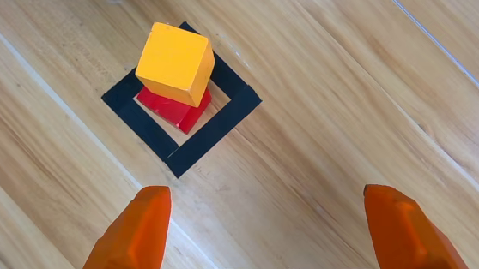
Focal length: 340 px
<question>Give an estimate of the distance between the red cube at <176, 107> and the yellow cube at <175, 62>. (Unit: cm) Roughly is fine. Number only.</question>
<answer>5</answer>
<question>In this image, which is closer: the yellow cube at <175, 62> or the red cube at <176, 107>?</question>
<answer>yellow cube</answer>
<question>Is the yellow cube at <175, 62>'s width under 10 centimetres?</question>
<answer>yes</answer>
